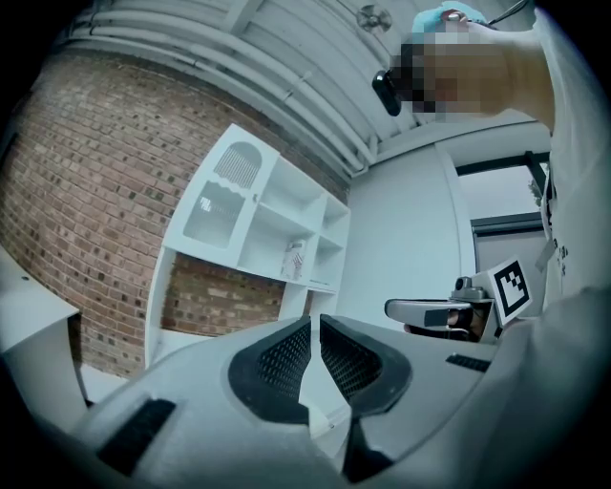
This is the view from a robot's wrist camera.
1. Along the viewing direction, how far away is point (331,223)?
1.194 meters
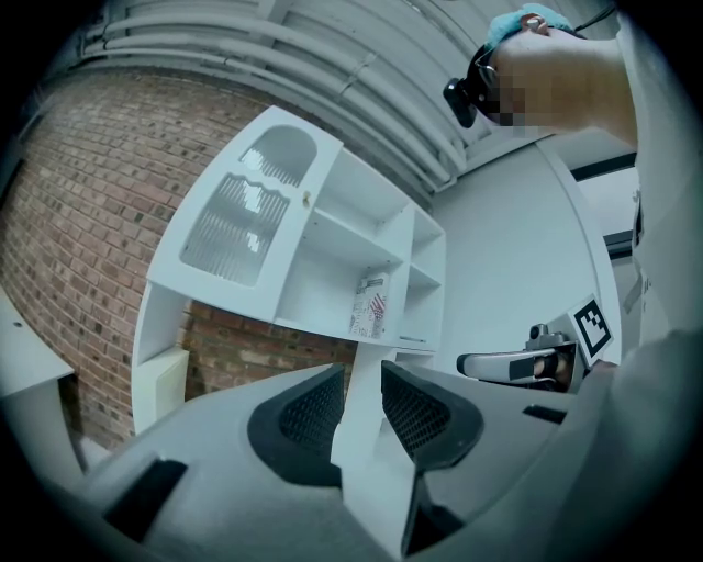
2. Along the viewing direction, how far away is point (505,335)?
0.649 meters
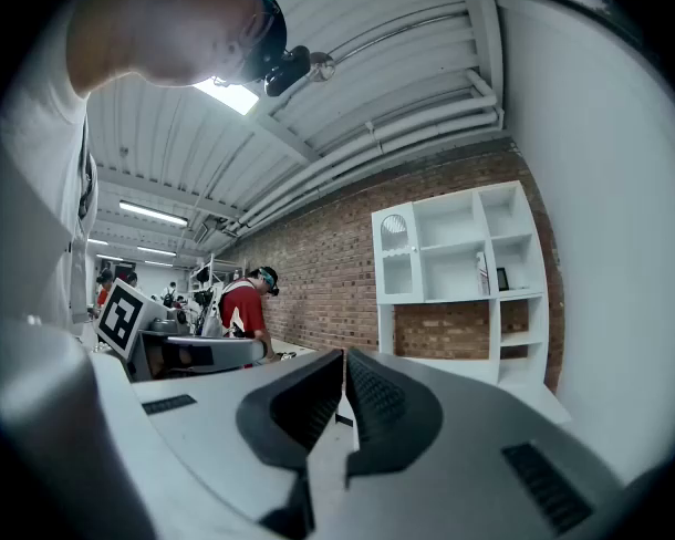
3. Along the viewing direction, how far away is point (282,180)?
2.008 meters
